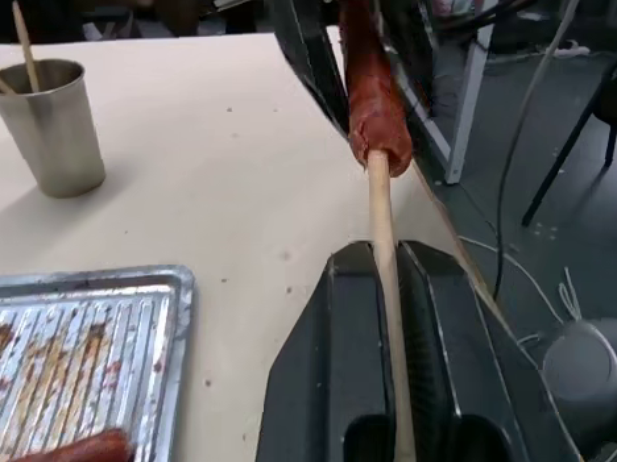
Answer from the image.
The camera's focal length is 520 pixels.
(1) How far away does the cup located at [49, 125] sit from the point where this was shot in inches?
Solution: 14.8
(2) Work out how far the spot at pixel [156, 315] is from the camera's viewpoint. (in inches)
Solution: 11.5
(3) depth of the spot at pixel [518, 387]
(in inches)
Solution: 2.4
